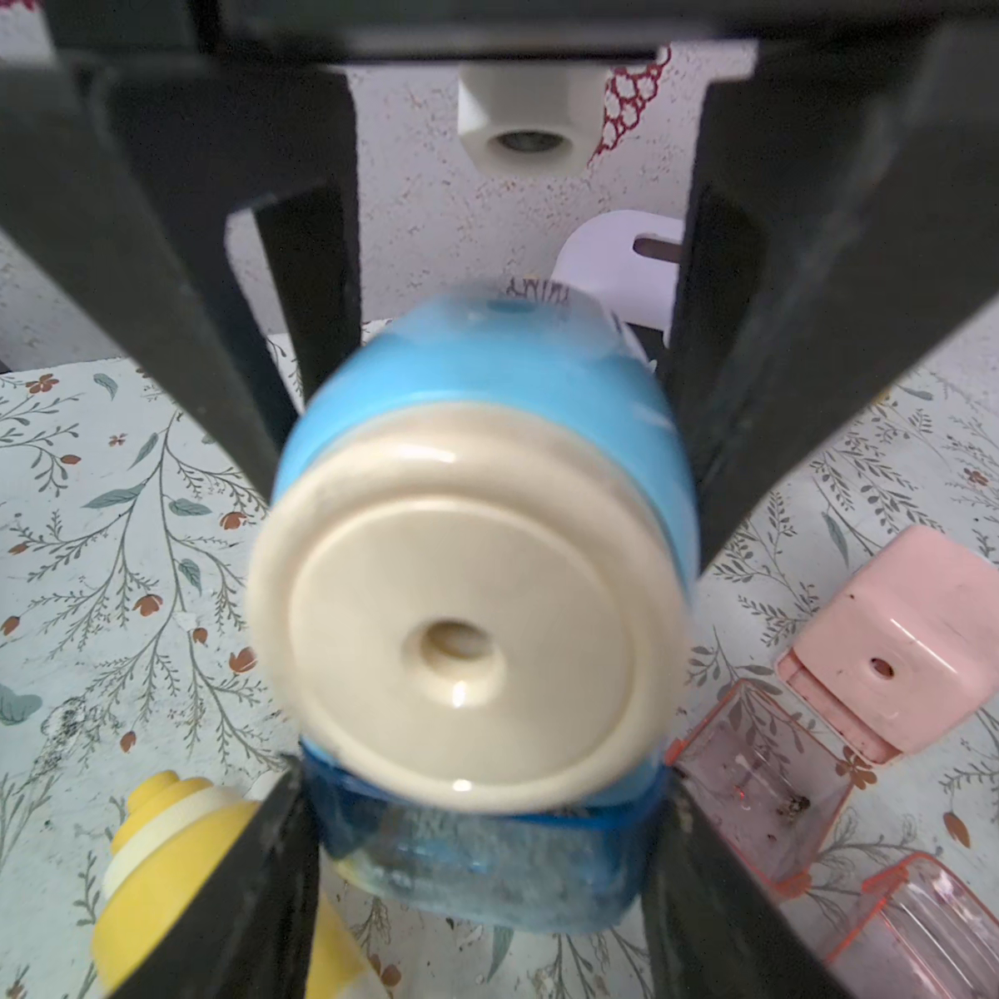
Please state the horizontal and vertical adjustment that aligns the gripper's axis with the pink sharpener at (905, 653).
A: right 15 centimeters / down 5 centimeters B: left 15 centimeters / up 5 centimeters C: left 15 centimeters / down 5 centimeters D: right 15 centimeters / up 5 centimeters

A

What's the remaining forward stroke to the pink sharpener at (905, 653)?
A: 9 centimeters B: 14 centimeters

A

